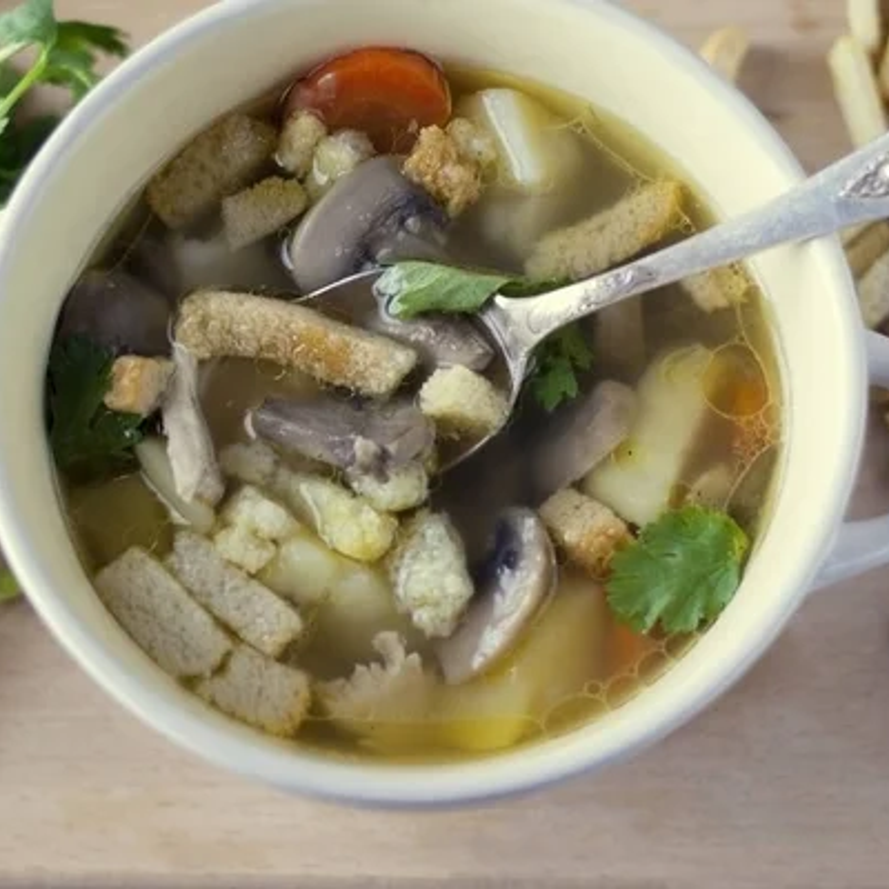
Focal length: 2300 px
1. Let's figure out how wide the crouton seen at <292, 341> is.
A: 1.1cm
B: 2.2cm
A
2. What width must the gripper clear to close on the green leafy garnish seen at <678, 572>?
A: 2.8cm
B: 1.4cm
A
3. Q: distance between the green leafy garnish seen at <678, 572> and the carrot slice seen at <376, 96>?
A: 10.8cm
B: 18.7cm
C: 55.4cm
D: 32.1cm
A
4. What's the end-to-end length of the carrot slice seen at <376, 96>?
A: 3.1cm
B: 1.7cm
A
5. How far apart, point to point, are the mushroom cap seen at <501, 596> and the sliced mushroom seen at <347, 432>?
A: 4.2cm
B: 2.0cm
A
6. how big is the crouton seen at <292, 341> lengthwise
A: 1.1cm
B: 2.3cm
C: 4.4cm
C
7. The sliced mushroom seen at <347, 432> — depth?
A: 43.1cm
B: 170.9cm
C: 85.8cm
A
8. How long is it, the mushroom cap seen at <501, 596>?
A: 2.4cm
B: 3.5cm
B
